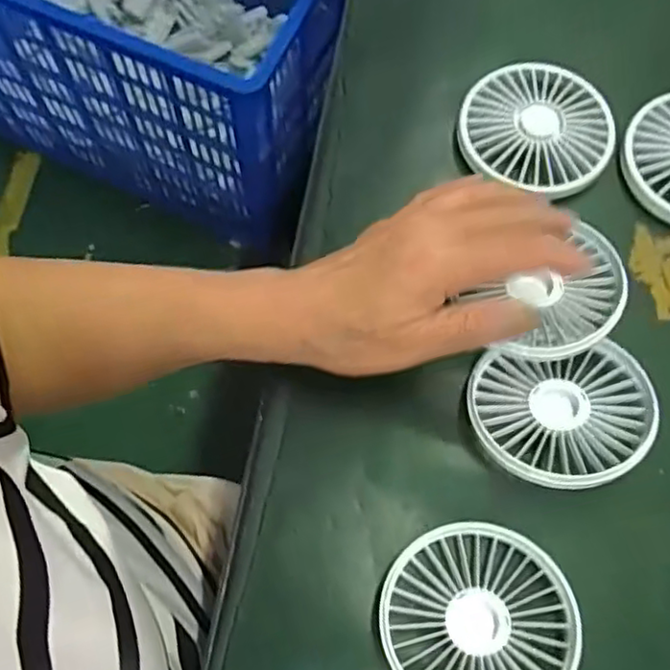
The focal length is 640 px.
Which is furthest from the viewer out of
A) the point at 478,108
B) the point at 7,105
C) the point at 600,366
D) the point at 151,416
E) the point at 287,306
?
the point at 7,105

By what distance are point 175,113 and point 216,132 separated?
0.206 ft

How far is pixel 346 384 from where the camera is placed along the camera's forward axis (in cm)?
35.0

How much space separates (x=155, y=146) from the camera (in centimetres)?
108.9

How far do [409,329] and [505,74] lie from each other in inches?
7.97

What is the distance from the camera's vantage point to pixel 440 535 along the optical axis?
30.2 centimetres

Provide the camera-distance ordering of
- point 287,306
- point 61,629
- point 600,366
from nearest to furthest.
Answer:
point 61,629
point 287,306
point 600,366

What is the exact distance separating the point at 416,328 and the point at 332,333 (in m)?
0.038

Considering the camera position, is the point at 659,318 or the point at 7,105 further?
the point at 7,105

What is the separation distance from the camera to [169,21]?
4.239 ft

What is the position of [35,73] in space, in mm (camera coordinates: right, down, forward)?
(-456, -392, 1023)

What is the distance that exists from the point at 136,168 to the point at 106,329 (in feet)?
2.955

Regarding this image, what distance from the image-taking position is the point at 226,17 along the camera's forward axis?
4.067 feet

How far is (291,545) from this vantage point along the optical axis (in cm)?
30.6

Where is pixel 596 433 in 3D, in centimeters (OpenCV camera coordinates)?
(12.8, 4.9, 31.3)

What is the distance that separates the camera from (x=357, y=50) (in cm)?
43.8

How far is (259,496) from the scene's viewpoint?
0.317m

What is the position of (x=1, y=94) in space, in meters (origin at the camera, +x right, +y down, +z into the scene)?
(-0.574, -0.406, 1.147)

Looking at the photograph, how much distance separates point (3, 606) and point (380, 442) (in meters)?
0.199

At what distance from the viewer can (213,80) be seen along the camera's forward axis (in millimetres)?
851

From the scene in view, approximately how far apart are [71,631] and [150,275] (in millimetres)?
181

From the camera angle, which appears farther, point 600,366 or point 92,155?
point 92,155

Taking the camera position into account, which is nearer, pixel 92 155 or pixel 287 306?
pixel 287 306
